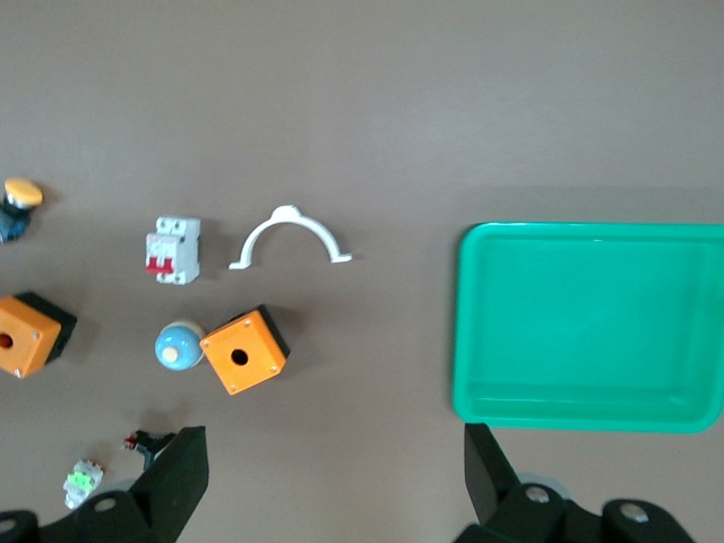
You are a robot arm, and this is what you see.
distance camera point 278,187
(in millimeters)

543 mm

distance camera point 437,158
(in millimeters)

524 mm

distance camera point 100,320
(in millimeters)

595 mm

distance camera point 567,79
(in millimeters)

497 mm

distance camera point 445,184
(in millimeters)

530 mm

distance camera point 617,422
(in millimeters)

554 mm

